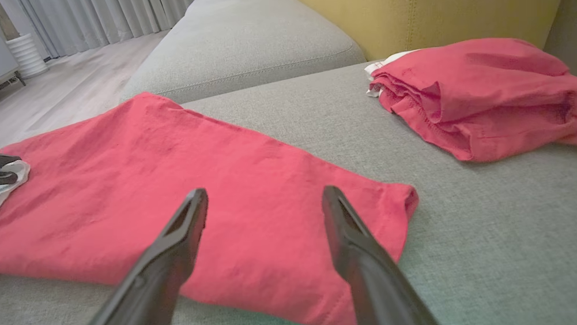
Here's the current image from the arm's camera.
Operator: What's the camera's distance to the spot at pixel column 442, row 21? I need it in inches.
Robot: 20.0 in
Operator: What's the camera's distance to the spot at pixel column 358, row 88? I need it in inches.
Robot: 12.9 in
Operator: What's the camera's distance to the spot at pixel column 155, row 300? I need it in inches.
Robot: 2.5 in
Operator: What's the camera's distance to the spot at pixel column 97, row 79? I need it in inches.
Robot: 78.9 in
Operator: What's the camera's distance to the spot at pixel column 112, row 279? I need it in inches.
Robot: 5.8 in
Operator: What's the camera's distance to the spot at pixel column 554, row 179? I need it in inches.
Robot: 7.4 in
